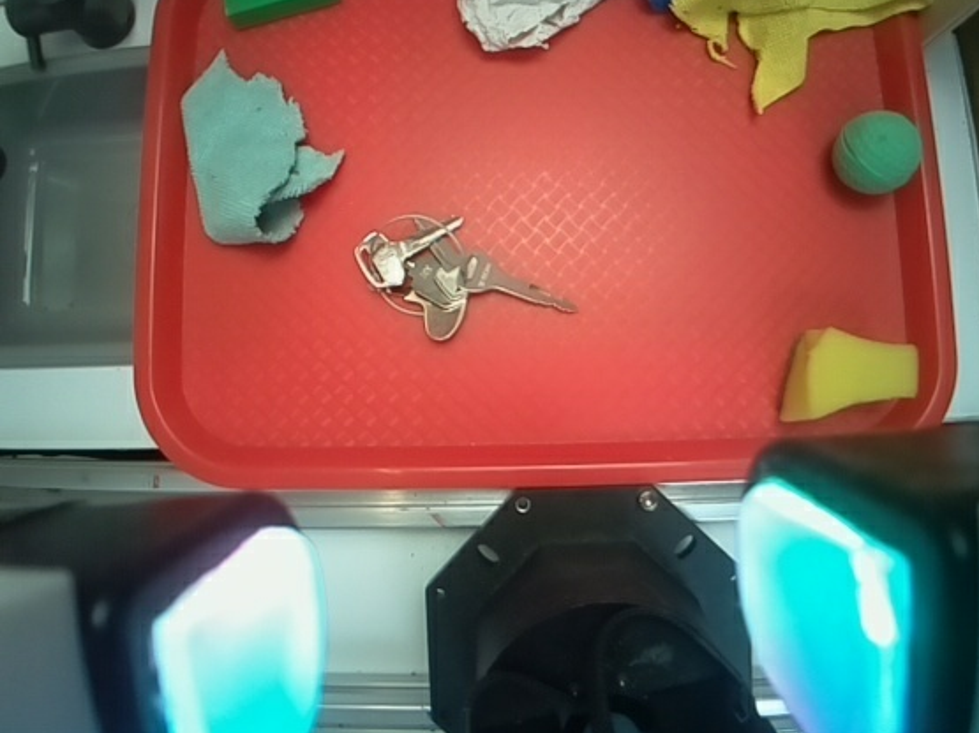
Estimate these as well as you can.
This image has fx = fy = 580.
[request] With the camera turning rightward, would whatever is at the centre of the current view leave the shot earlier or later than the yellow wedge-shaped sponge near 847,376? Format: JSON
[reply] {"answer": "earlier"}
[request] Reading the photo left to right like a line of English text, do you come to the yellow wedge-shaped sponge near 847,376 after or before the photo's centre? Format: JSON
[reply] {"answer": "after"}
